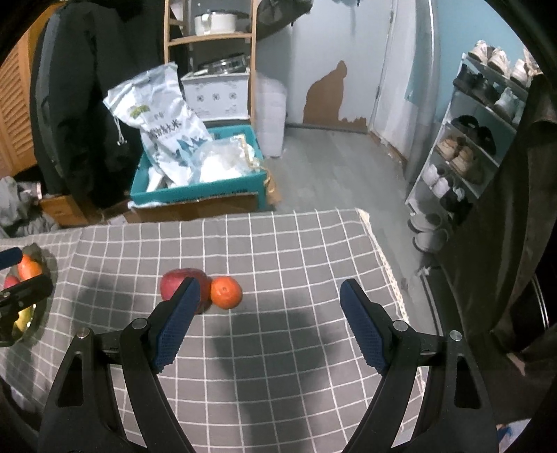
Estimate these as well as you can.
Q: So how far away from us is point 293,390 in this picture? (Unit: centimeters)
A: 21.4 centimeters or so.
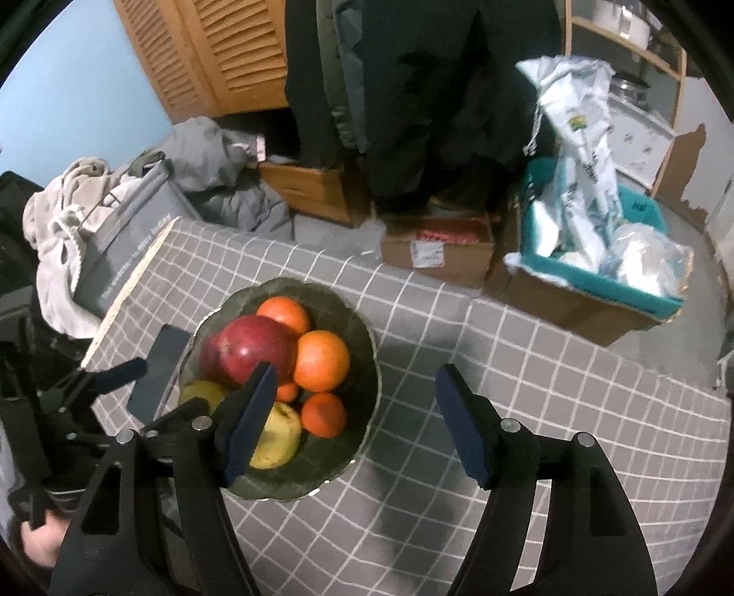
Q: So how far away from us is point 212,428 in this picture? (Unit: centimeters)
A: 7.1 centimeters or so.
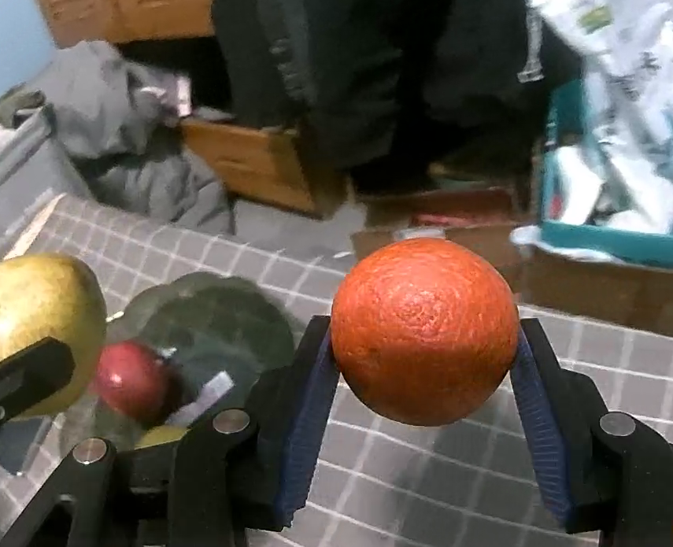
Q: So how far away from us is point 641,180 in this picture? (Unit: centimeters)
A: 44.4 centimeters or so.
